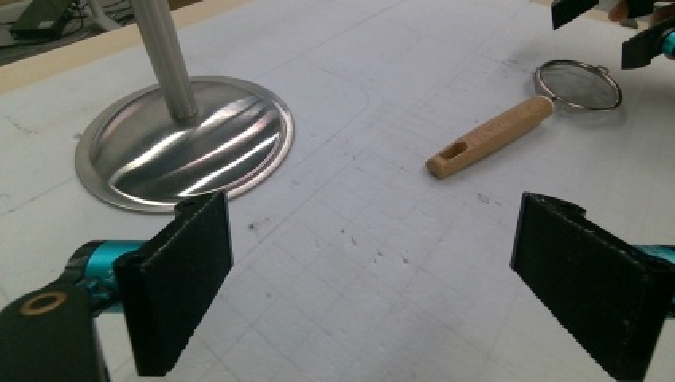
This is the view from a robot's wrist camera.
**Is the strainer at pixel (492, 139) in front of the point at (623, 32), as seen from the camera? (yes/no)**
Yes

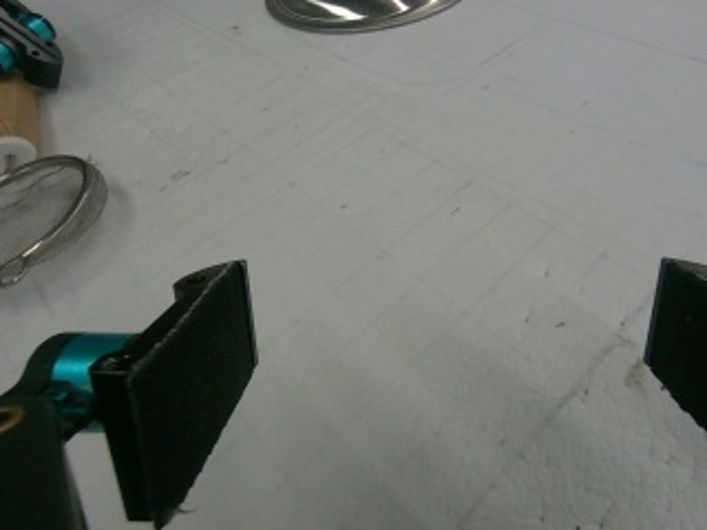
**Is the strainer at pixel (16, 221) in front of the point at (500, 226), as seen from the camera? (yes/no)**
No

